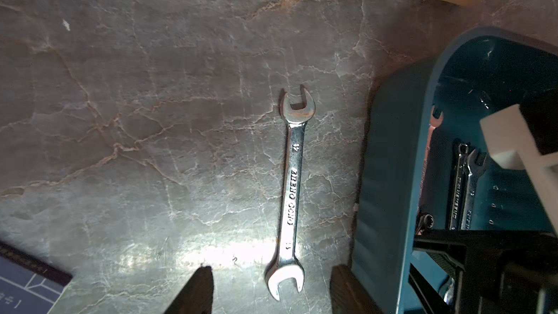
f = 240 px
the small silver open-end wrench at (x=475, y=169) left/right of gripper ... Right
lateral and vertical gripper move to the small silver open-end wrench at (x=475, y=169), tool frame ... Right by 19.4 cm and down by 3.5 cm
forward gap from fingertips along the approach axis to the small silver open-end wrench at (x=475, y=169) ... 12.8 cm
